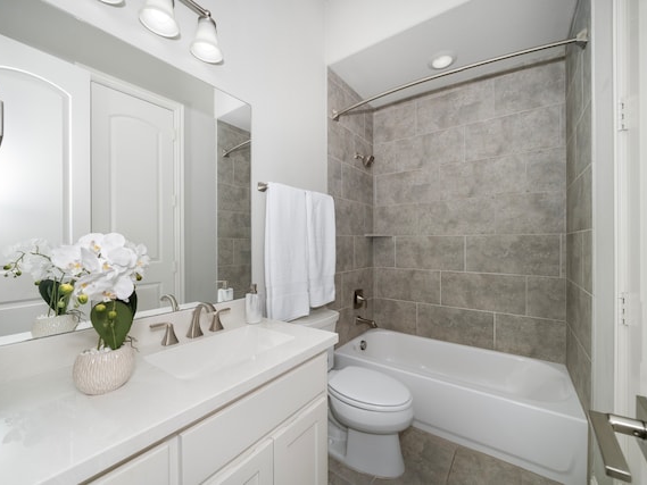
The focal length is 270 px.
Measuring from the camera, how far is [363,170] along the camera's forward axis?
2.32 metres

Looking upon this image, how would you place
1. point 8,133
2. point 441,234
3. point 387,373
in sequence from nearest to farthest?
point 8,133, point 387,373, point 441,234

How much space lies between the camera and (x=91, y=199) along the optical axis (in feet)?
2.91

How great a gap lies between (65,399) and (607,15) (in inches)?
81.6

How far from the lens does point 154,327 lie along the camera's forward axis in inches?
40.1

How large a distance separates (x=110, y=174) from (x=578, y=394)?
2.35 meters

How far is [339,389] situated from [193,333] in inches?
32.0

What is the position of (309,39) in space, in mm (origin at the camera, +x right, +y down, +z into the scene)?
(-86, -1346, 1776)

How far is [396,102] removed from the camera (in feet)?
7.59

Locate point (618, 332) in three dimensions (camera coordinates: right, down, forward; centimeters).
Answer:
(95, 29, 84)

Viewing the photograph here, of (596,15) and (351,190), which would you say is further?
(351,190)

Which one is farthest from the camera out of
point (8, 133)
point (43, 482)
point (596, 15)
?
point (596, 15)

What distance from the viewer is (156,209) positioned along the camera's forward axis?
105 cm

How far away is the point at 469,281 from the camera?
2011 millimetres

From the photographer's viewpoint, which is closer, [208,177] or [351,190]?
[208,177]

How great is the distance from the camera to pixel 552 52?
5.57ft

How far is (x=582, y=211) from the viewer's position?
1220mm

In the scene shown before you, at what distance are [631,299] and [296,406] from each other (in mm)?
1080

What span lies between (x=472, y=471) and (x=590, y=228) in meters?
1.34

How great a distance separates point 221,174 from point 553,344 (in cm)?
229

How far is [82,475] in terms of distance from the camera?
45 centimetres

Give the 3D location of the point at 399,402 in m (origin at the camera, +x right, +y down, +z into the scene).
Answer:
(0.38, 0.79, 1.32)

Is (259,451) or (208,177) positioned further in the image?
(208,177)
